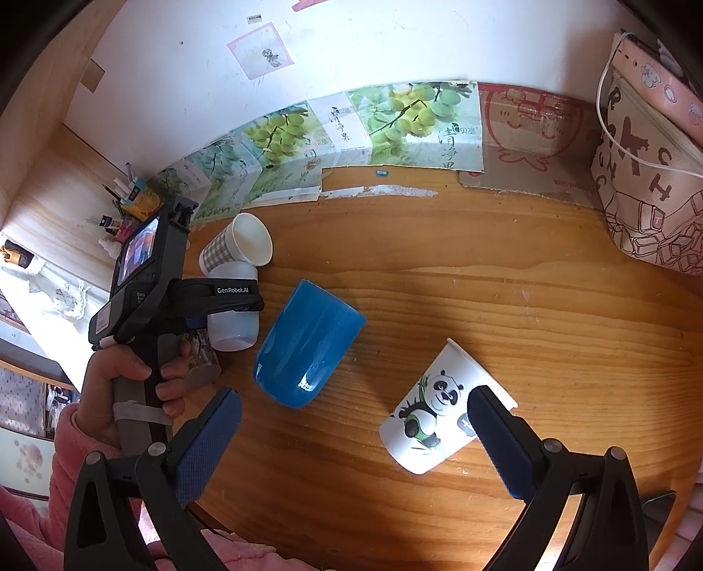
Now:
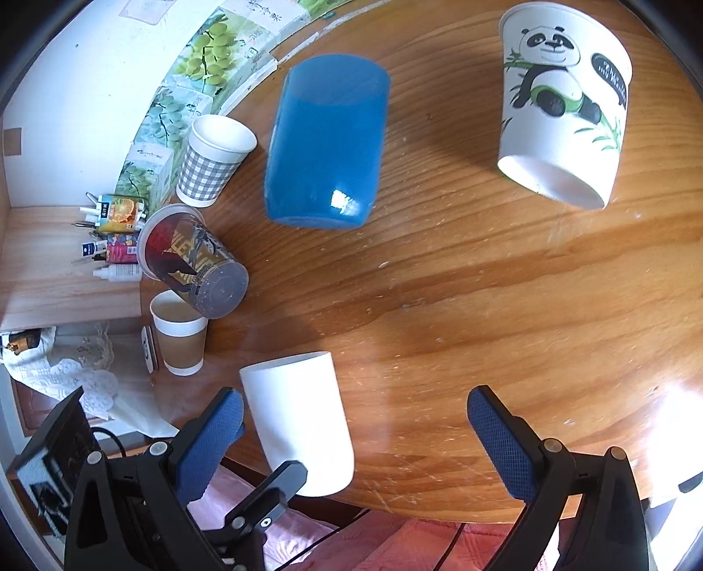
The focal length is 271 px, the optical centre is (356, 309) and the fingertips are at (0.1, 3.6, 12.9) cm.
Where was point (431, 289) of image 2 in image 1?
[324, 453]
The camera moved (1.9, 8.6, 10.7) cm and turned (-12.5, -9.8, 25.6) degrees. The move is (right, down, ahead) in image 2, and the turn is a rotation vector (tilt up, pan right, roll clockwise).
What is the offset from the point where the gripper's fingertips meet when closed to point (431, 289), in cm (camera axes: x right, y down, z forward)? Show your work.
Match in image 1: (324, 453)
Lens distortion: too large to triangulate
Estimated depth ~ 14.4 cm
Right of the camera = (x - centre x) * depth / focal length = (431 - 356) * 14.4 / 271 = 4.0 cm
Down from the camera = (y - centre y) * depth / focal length = (289 - 309) * 14.4 / 271 = -1.1 cm
Offset = (right, down, depth) - fingertips = (4.0, -1.1, 14.4) - (0.1, 3.6, 12.9) = (3.9, -4.7, 1.5) cm
Is that point where the fingertips would close? no
